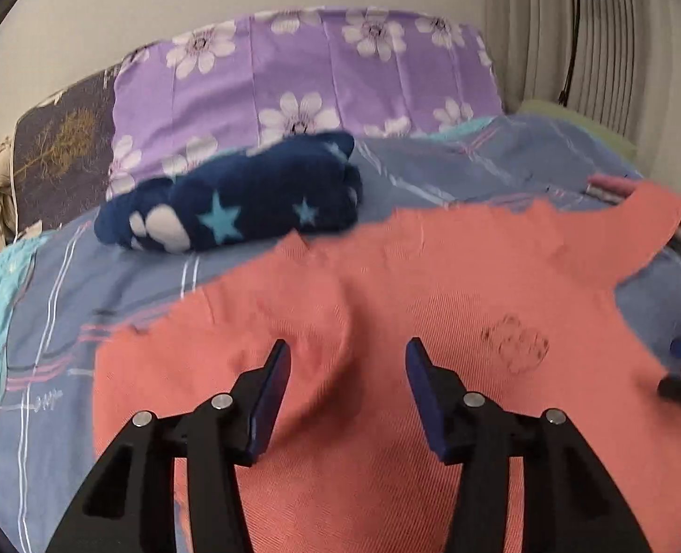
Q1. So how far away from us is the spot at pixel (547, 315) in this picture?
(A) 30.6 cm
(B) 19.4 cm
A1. B

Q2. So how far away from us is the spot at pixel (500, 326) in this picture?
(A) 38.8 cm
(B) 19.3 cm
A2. B

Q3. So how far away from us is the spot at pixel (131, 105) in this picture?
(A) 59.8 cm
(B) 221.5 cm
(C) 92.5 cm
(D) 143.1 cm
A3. A

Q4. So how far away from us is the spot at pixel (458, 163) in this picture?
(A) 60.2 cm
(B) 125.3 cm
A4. A

